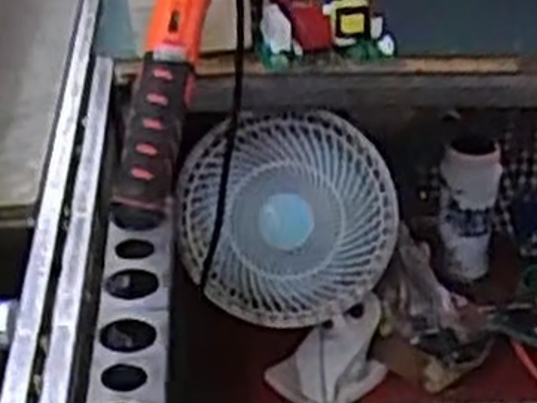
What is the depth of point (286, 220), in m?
1.095
